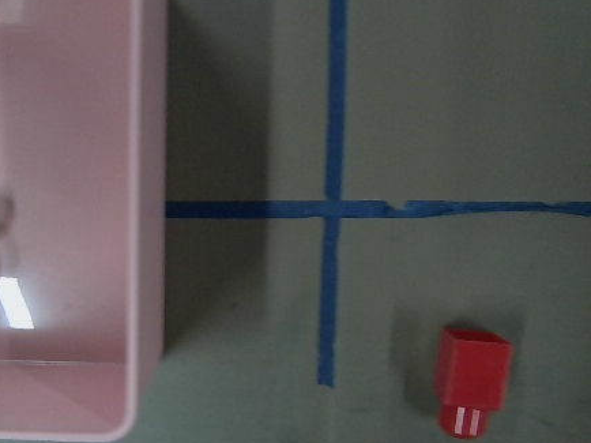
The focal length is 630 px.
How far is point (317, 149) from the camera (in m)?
0.356
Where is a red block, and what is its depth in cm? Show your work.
Pixel: (474, 364)
Edge pixels: (436, 379), (505, 389)
Apparent size = √((505 − 436)² + (389 − 379)²) = 70 px
Physical size ≈ 3.6 cm
Distance = focal length × physical size ÷ apparent size = 630 × 3.6 ÷ 70 = 32.4 cm
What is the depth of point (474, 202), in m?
0.355
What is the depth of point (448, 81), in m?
0.348
